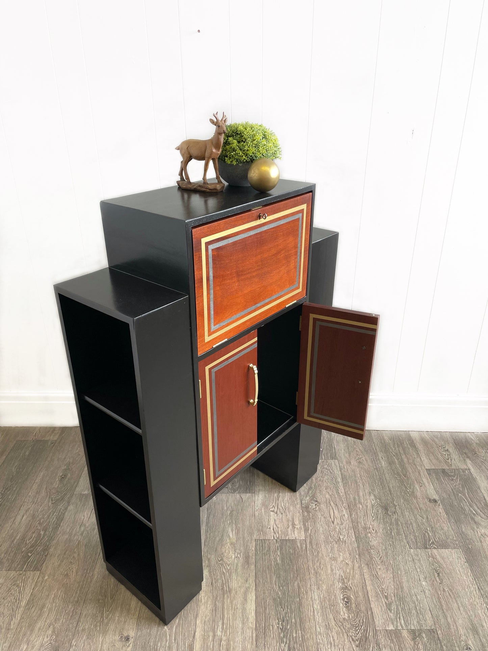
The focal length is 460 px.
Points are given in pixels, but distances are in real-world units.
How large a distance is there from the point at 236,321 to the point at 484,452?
176 centimetres

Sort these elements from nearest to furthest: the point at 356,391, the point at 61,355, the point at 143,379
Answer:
the point at 143,379 < the point at 356,391 < the point at 61,355

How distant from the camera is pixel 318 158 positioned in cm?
204

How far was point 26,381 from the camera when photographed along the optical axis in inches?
98.0

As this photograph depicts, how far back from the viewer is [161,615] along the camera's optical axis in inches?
61.7

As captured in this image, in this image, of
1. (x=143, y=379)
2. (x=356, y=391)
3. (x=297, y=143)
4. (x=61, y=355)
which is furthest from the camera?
(x=61, y=355)

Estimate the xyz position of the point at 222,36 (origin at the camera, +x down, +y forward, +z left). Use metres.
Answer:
(-1.14, 1.82, 0.08)

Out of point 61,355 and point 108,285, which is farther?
point 61,355

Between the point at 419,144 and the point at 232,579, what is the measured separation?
6.30ft

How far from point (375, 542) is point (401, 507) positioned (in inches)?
9.7

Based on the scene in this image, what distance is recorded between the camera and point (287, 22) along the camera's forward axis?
1.80 metres

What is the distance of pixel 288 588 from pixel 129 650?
0.58 meters

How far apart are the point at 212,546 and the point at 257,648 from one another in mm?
433

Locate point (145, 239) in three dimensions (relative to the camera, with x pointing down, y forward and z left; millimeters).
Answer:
(-236, 1271, 272)

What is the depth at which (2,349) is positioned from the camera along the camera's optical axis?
2404 millimetres

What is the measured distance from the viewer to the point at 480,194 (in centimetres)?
205

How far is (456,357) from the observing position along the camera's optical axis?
7.93 ft

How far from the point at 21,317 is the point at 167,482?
141cm

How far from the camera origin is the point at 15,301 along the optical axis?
2291mm

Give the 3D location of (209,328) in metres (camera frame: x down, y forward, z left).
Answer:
(0.01, 1.32, 0.10)

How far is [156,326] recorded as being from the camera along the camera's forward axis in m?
1.16

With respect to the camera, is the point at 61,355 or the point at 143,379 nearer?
the point at 143,379

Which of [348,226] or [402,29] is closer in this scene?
[402,29]
